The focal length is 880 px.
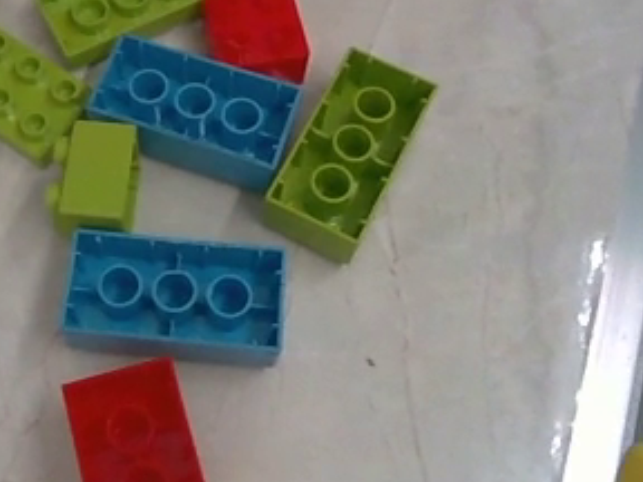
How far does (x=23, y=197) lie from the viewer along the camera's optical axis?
0.921 feet

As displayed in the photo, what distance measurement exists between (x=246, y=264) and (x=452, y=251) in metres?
0.070

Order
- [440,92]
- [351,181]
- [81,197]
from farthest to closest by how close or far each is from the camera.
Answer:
[440,92] > [351,181] > [81,197]

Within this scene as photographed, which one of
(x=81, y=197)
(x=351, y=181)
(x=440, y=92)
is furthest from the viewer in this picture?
(x=440, y=92)

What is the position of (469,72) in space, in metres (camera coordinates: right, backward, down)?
(0.052, -0.322, -0.060)

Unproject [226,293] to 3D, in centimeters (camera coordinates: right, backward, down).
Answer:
(-2.8, -26.2, 1.5)

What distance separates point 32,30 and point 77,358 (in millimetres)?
124

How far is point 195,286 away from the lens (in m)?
0.255

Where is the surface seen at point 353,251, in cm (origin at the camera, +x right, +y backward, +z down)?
(0.9, -27.4, 0.3)

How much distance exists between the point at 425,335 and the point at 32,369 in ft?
0.398

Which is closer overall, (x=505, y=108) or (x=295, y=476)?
(x=295, y=476)

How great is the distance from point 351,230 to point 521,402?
71 mm

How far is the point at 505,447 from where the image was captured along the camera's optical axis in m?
0.275

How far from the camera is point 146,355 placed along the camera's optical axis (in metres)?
0.266

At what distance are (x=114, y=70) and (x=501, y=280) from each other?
0.141 m

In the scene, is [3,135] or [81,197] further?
[3,135]

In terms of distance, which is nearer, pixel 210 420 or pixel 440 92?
pixel 210 420

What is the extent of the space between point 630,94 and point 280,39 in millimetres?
126

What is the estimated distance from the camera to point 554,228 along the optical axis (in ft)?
0.996

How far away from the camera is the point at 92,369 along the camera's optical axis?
0.264m

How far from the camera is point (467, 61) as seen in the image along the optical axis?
1.063 feet

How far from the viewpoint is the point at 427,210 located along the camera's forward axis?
300 millimetres

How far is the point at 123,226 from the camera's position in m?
0.263
